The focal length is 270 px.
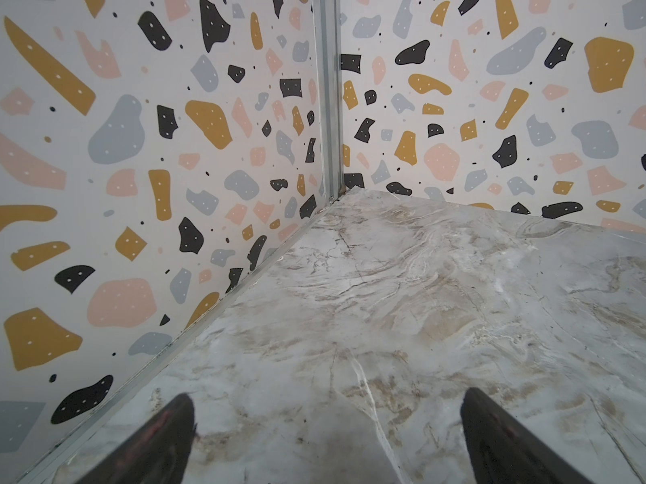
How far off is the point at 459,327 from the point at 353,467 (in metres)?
0.151

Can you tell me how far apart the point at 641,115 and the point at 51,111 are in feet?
1.968

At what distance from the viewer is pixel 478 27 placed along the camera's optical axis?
0.368m

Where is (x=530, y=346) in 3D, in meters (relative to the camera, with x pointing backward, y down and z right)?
(-0.235, 0.087, 0.185)

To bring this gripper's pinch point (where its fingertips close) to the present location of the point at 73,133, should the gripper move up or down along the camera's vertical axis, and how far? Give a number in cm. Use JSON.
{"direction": "up", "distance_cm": 13.6}

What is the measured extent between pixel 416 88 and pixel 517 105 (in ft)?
0.465

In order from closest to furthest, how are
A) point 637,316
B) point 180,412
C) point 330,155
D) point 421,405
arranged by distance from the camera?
point 180,412 < point 421,405 < point 637,316 < point 330,155

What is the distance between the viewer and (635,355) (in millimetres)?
220

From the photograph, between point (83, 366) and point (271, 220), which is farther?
point (271, 220)

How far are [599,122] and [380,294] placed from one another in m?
0.351

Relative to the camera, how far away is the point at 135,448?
69 mm

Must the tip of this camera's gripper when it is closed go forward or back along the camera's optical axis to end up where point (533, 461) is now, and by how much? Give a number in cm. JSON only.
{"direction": "back", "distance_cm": 3.2}

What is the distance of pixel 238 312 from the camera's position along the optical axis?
295mm

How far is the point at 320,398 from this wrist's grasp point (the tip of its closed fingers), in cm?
13.6

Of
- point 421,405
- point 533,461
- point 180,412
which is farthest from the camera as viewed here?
point 421,405

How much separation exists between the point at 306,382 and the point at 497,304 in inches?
8.17

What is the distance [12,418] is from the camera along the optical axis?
21.5 cm

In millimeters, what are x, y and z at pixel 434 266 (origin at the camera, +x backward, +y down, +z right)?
(-330, 30, 137)

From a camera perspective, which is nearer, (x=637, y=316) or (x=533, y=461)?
(x=533, y=461)

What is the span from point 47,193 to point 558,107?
560 millimetres

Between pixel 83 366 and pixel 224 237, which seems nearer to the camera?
pixel 83 366

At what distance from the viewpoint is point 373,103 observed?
1.549ft

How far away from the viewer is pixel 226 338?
10.53 inches

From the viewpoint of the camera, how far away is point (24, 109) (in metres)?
0.201

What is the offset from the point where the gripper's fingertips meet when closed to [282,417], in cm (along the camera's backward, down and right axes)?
(-11.1, 7.1, -3.2)

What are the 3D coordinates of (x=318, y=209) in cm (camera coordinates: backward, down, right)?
(-56.7, -6.1, -1.0)

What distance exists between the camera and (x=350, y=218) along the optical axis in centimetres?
44.5
